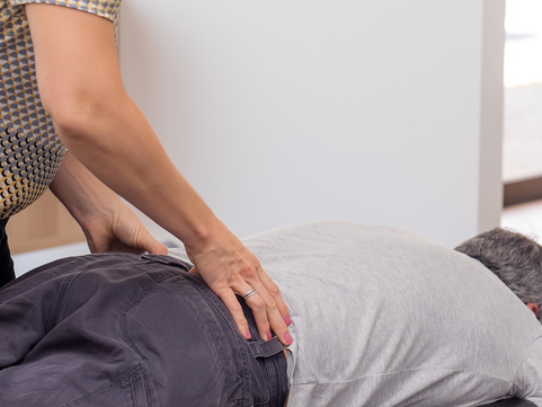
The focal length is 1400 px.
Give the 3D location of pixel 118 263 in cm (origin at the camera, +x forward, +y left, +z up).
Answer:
(170, 18, -7)

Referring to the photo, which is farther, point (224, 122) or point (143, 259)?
point (224, 122)

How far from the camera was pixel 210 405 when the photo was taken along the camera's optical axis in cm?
151

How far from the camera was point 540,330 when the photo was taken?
1858 mm

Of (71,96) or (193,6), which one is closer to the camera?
(71,96)

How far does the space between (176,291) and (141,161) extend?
0.58 feet

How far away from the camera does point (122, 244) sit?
1888 millimetres

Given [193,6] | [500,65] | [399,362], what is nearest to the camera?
[399,362]

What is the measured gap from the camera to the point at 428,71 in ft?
9.98

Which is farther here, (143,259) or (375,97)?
(375,97)

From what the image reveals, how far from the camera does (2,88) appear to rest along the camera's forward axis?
1.54 m

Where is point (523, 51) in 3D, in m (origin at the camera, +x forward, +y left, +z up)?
(5.18, -0.94, 0.57)

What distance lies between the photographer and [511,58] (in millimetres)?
5140

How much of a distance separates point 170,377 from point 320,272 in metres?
0.26

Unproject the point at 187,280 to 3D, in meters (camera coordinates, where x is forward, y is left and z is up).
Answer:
(1.62, 0.09, -0.09)

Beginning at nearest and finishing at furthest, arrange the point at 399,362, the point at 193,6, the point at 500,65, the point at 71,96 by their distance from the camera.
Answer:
the point at 71,96
the point at 399,362
the point at 500,65
the point at 193,6

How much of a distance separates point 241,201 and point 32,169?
190 centimetres

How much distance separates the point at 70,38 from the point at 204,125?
214 centimetres

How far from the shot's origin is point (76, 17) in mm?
1416

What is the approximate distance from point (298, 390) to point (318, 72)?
175 cm

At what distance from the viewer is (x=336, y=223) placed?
1.88 metres

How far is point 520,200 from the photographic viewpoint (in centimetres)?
521

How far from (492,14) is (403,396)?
1402 mm
